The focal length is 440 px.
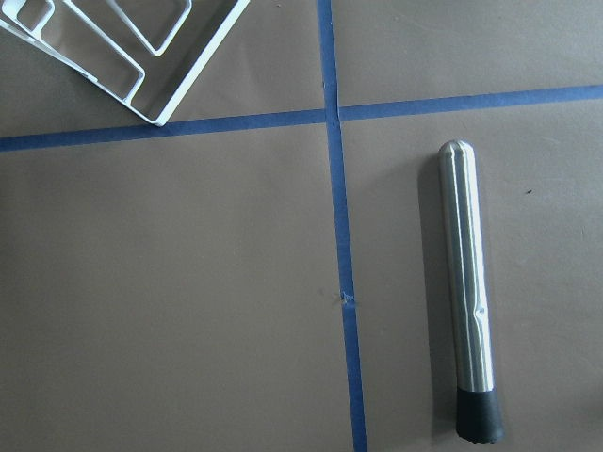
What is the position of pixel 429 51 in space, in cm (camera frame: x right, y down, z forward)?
(9.0, -12.5, 31.0)

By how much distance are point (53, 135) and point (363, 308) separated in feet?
0.840

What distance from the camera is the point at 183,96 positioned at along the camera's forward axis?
1.022ft

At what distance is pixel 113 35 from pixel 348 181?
19.5 centimetres

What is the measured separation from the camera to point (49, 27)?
30.8 cm

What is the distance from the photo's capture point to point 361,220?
0.317 metres

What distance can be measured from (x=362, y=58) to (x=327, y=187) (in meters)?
0.094

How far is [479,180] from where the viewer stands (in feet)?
1.035

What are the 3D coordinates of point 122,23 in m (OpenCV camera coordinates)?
(-0.126, -0.145, 0.307)

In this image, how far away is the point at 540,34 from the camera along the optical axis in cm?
30.9

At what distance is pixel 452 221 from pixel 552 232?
7.9 cm

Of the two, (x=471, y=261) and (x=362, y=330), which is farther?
(x=362, y=330)

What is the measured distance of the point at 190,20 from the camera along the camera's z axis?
1.007 ft

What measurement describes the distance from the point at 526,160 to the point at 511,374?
0.157 m

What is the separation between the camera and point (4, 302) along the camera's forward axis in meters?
0.320

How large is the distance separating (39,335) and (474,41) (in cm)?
38.0

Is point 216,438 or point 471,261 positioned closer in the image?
point 471,261

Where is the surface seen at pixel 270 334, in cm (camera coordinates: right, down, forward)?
(-2.3, 7.8, 32.2)

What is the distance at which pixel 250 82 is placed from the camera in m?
0.311

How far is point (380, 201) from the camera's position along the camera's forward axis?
0.316m
